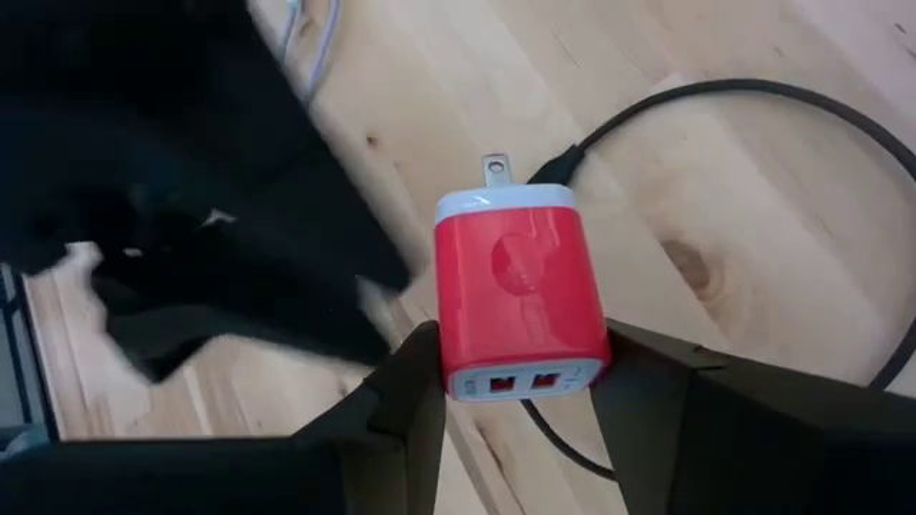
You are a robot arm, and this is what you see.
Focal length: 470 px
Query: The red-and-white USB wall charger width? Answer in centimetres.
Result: about 3.0 centimeters
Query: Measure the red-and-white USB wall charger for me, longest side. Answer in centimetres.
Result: about 4.2 centimeters
